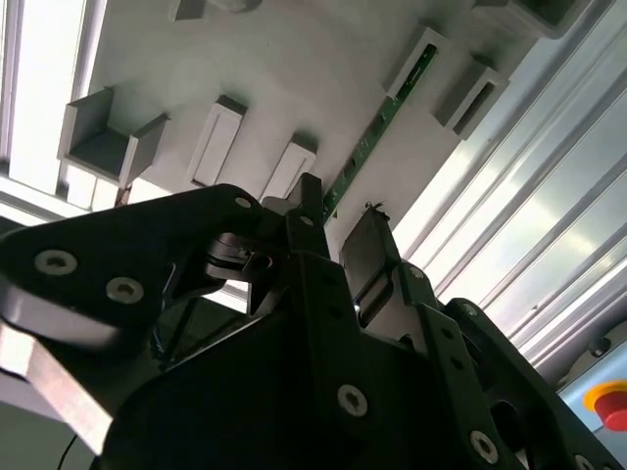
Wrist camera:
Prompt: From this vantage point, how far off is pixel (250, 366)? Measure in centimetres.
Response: 7.0

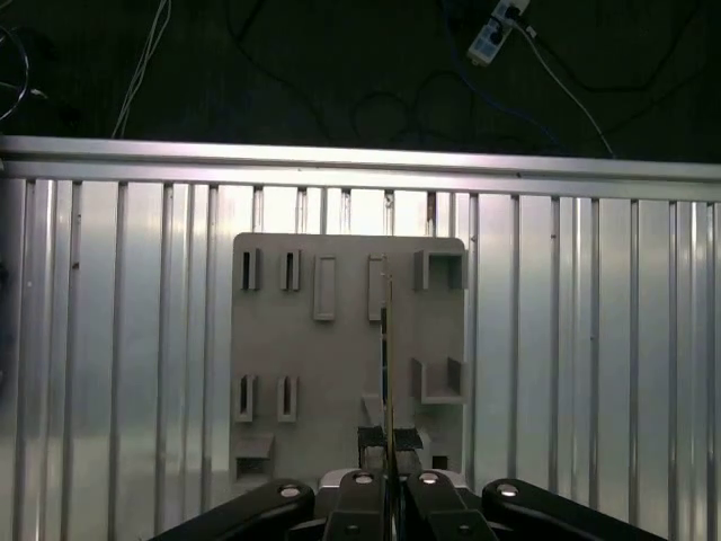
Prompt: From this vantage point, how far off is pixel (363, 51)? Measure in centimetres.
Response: 125.9

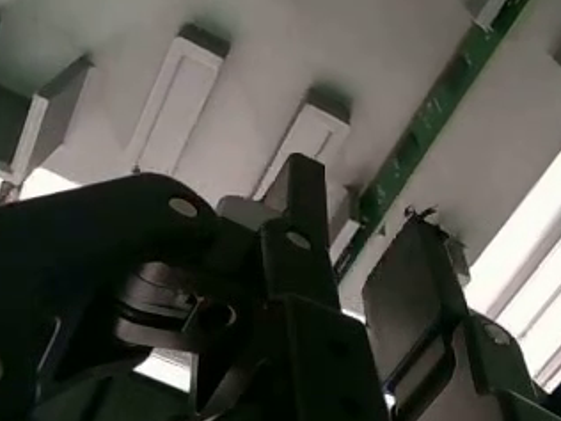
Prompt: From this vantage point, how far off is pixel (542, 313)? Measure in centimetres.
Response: 29.1

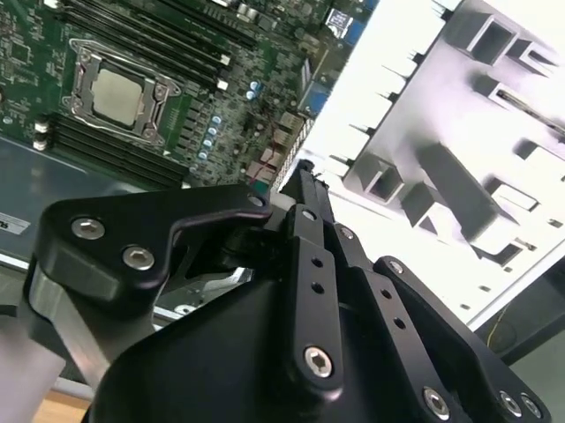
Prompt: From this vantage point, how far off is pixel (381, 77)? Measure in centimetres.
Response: 33.1

